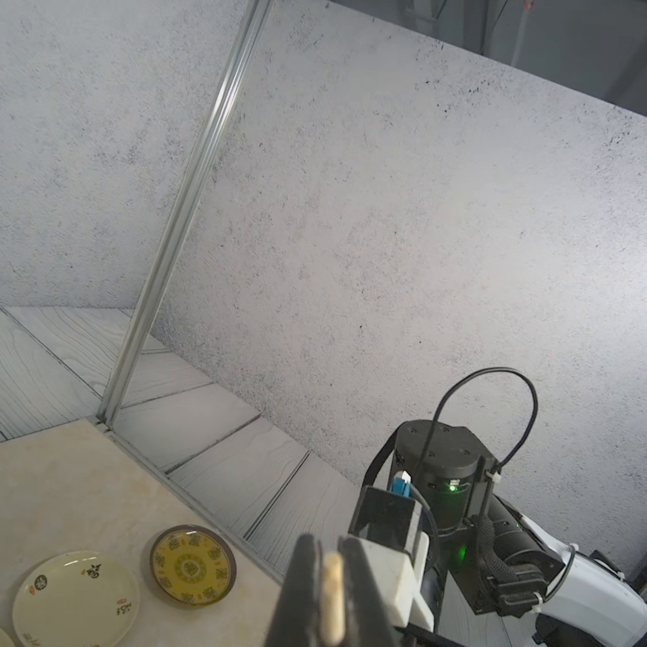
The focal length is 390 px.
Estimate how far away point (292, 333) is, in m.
0.777
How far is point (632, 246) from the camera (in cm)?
58.1
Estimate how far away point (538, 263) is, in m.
0.624
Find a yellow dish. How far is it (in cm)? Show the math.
Position in the image: (190, 554)
Opposite edges: (150, 565), (235, 565)
Size in the image = 235 - 150 = 85 px
Physical size ≈ 14.6 cm
Distance = focal length * physical size / size in the image = 390 * 14.6 / 85 = 67.0 cm
